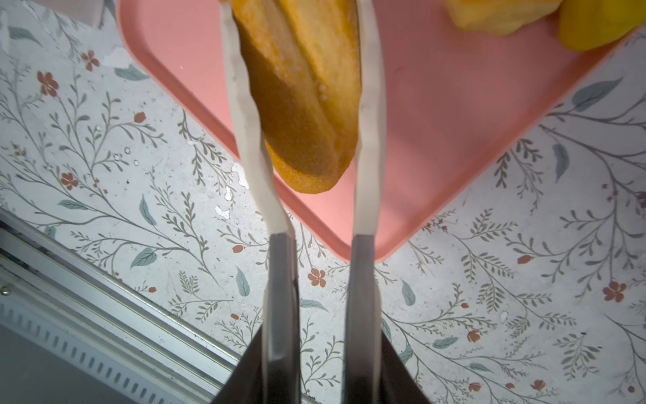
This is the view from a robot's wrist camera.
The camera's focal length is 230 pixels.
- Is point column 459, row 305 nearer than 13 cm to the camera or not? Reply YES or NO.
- NO
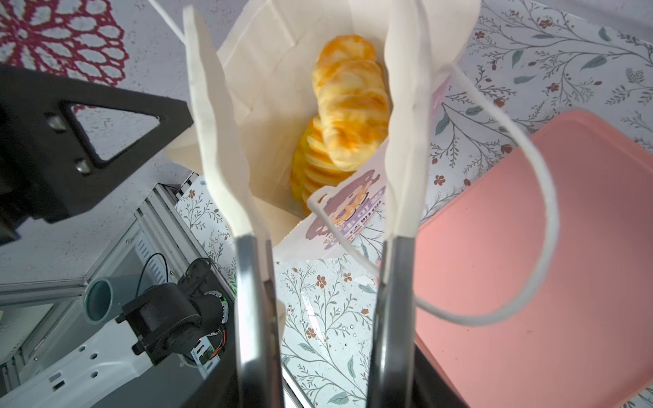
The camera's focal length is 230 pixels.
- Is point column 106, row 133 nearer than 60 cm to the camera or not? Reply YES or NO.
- YES
